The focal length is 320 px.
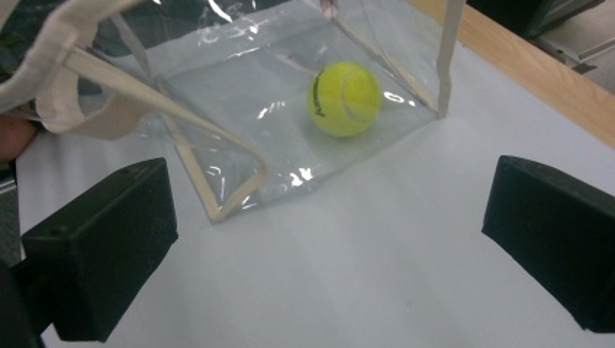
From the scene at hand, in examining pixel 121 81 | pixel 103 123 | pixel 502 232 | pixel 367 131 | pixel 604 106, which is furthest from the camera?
pixel 604 106

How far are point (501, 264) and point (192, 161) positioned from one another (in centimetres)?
26.9

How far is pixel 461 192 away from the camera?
0.884ft

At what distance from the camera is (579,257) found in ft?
0.222

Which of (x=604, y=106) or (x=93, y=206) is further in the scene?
(x=604, y=106)

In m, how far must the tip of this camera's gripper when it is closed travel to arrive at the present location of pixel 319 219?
0.151

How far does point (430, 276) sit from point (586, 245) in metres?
0.181

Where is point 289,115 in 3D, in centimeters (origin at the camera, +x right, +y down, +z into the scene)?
(-1.7, -6.1, 32.4)

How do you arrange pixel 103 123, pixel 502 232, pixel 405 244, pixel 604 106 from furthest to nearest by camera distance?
pixel 604 106, pixel 405 244, pixel 103 123, pixel 502 232

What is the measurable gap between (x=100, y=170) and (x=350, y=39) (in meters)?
0.309

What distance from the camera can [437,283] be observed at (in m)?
0.230

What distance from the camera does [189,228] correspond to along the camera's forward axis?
0.260m

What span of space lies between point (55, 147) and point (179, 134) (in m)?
0.130

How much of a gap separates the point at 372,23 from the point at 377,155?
0.198m

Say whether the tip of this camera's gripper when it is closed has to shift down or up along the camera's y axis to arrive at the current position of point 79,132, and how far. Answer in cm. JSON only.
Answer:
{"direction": "up", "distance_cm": 3.2}

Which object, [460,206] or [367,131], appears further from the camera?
[367,131]

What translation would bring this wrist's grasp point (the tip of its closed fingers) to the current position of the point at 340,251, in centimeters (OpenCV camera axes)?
(1.7, 5.2, 13.3)

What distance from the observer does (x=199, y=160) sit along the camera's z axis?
293 mm

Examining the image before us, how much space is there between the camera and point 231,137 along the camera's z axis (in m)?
0.194

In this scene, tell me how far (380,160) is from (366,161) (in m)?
0.014

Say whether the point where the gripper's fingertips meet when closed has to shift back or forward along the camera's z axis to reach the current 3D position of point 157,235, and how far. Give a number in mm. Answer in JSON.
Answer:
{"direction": "back", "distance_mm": 33}

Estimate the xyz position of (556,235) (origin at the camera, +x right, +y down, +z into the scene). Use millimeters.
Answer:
(58, 14, 72)

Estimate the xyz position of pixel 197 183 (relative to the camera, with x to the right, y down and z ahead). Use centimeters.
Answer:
(-9.5, 0.7, 27.6)

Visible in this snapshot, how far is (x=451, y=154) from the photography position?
0.291 m

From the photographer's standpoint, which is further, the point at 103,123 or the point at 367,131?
the point at 367,131

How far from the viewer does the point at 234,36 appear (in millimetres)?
401

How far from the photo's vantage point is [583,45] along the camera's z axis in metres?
1.334
